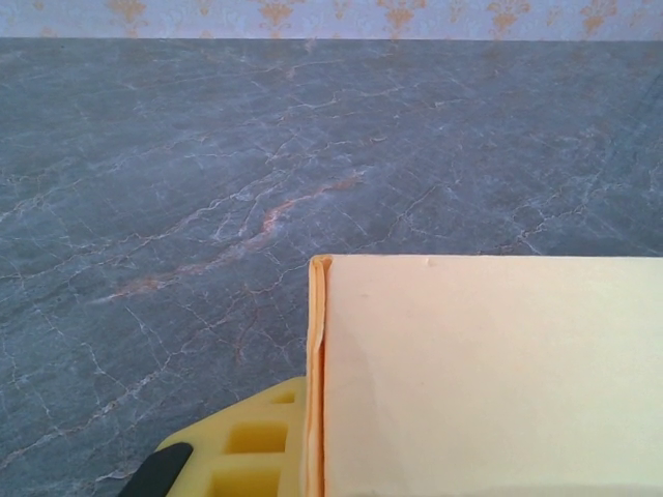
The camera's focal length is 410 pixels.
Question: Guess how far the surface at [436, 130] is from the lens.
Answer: I'd estimate 33.5 centimetres.

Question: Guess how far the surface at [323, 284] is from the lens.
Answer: I'd estimate 6.6 centimetres.

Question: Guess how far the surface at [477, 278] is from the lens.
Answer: I'd estimate 6.4 centimetres.

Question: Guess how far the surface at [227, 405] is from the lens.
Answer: I'd estimate 16.3 centimetres.

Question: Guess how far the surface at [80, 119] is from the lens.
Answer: I'd estimate 28.8 centimetres.

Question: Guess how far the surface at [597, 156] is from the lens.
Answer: I'd estimate 33.8 centimetres.

